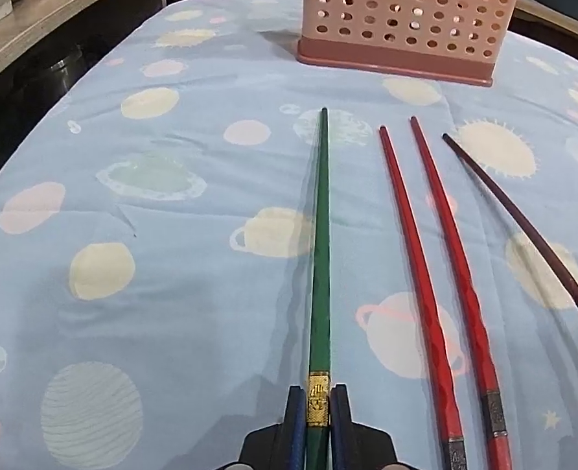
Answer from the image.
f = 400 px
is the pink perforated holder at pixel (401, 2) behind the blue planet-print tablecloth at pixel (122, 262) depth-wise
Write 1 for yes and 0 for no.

1

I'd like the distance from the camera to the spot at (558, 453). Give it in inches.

5 in.

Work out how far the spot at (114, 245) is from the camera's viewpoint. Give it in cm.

19 cm.

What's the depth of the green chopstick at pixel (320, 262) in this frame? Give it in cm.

17 cm.

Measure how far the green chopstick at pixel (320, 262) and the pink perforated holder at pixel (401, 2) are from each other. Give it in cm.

24 cm.

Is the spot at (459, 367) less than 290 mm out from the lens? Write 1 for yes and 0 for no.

1

